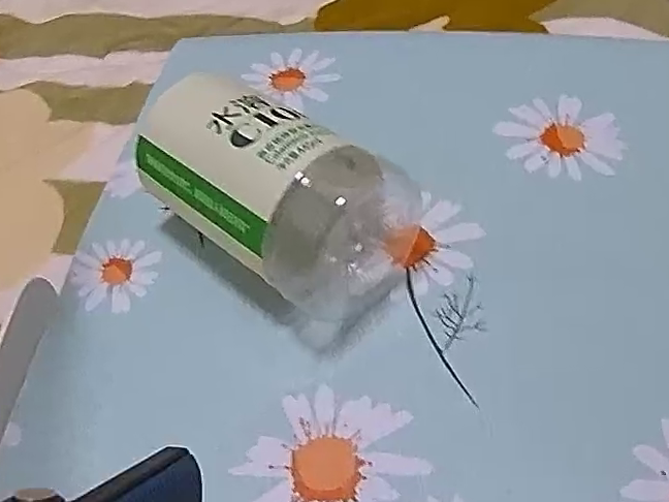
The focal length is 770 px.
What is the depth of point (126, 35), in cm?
73.9
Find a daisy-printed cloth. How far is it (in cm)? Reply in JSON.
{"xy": [466, 482], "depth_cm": 25.2}
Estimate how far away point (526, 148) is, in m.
0.350
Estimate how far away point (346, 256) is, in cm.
28.4
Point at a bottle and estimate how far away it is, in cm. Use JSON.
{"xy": [306, 208], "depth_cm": 26.1}
